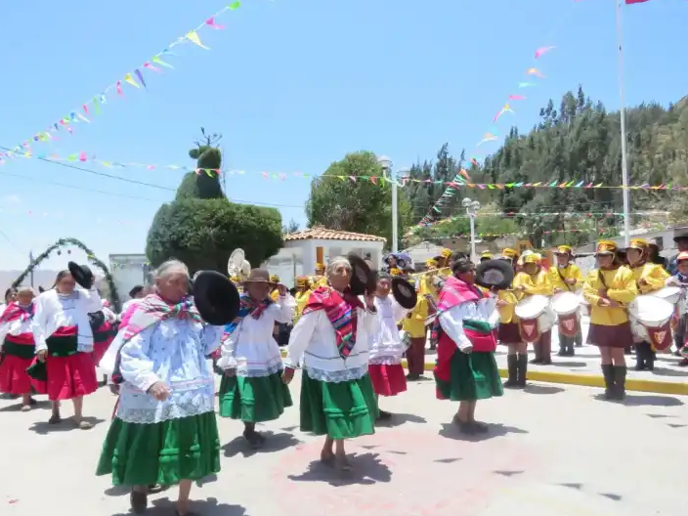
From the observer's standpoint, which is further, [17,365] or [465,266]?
[17,365]

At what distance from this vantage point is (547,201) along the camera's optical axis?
52.1 m

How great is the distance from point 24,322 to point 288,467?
543 cm

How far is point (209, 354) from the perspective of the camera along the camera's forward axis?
462cm

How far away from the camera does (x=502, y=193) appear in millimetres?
56308

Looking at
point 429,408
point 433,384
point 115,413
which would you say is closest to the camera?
point 115,413

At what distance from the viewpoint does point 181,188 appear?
102ft

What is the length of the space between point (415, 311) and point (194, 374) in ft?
20.3

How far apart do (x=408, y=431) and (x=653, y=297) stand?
357cm

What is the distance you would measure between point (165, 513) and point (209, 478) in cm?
54

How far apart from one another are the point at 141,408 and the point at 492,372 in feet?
12.1

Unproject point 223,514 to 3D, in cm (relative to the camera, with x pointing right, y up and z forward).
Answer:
(-88, -188, 434)

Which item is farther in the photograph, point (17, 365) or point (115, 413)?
point (17, 365)

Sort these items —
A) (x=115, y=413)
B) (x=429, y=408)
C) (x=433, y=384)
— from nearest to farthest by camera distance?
(x=115, y=413)
(x=429, y=408)
(x=433, y=384)

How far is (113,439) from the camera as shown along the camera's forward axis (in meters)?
4.25

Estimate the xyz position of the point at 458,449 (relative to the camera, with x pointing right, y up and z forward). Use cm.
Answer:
(111, -185, 578)

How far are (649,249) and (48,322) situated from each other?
7.98m

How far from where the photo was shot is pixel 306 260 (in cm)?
3041

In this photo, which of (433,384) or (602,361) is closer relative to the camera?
(602,361)

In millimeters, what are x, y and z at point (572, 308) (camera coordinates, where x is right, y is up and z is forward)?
(3367, -744, 8865)

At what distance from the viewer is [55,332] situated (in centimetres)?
733

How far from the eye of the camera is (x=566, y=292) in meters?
9.15

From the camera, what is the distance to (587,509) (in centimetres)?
419
